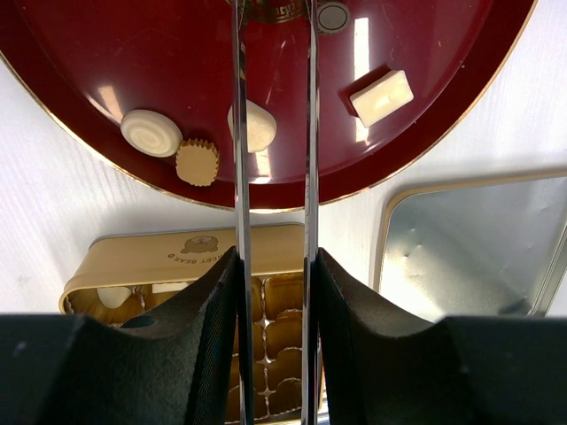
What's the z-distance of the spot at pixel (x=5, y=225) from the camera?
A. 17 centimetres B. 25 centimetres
B
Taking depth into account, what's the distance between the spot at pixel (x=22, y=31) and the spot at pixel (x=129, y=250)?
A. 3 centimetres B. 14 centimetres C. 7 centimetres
B
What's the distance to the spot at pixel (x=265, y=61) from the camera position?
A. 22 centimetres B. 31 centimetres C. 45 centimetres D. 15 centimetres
A
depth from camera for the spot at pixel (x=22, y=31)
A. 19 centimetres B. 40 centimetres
A
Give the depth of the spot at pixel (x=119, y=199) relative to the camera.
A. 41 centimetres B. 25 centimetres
B
